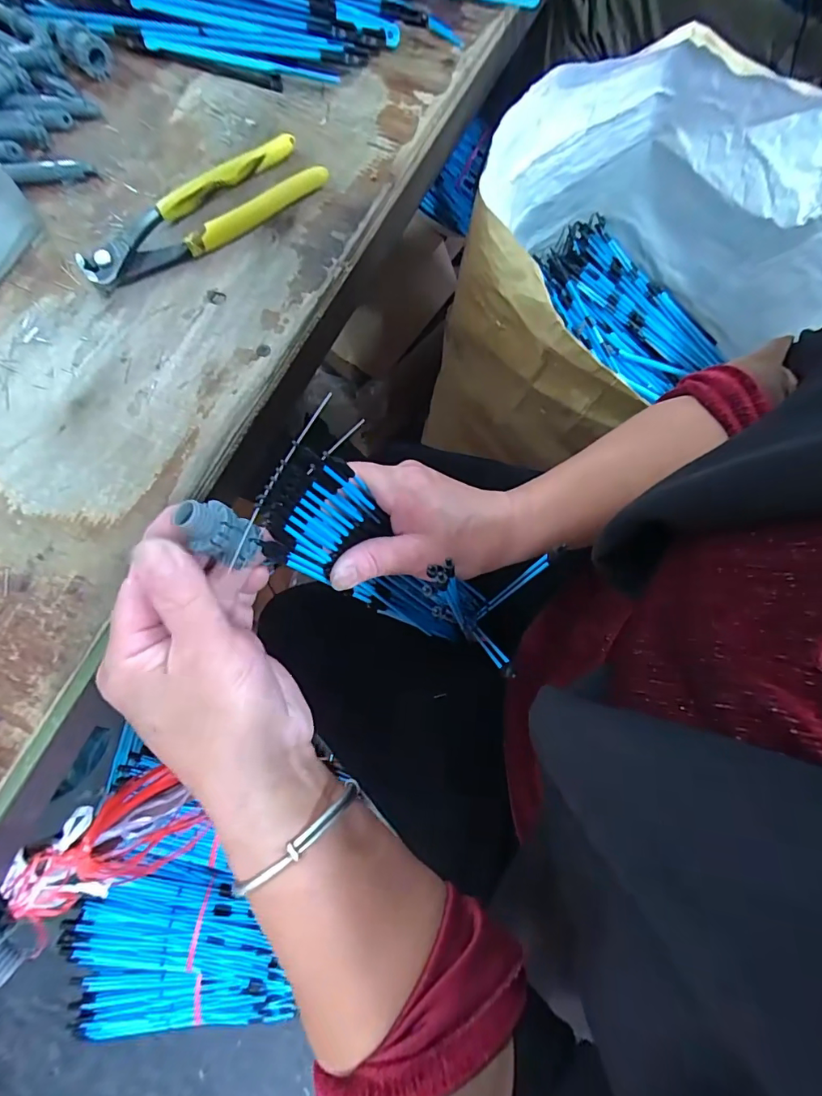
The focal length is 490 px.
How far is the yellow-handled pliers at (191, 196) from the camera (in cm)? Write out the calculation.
Edge pixels: (100, 290), (322, 166)
Real size across the view ≈ 16.3 cm
Size in pixels = sqrt((322 - 100)^2 + (290 - 166)^2) = 254 px
Depth = focal length * real size / size in pixels = 490 * 16.3 / 254 = 31.4 cm
